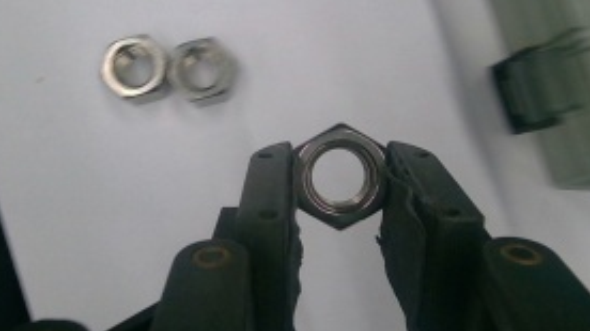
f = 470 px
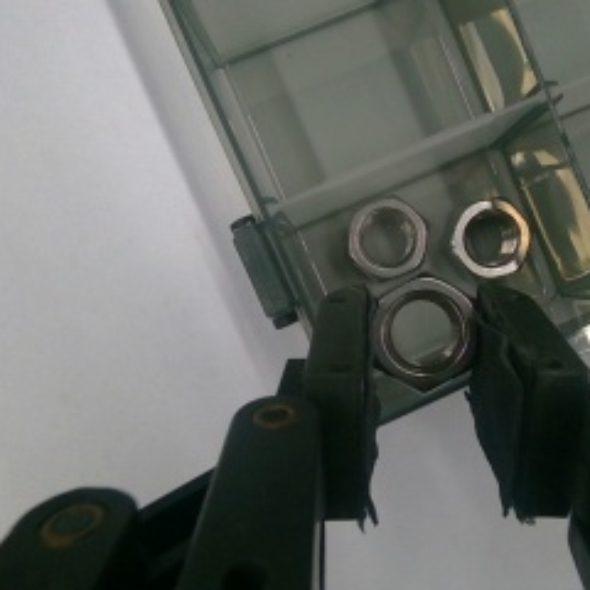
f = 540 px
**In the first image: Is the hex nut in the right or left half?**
Left

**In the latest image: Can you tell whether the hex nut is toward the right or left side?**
Right

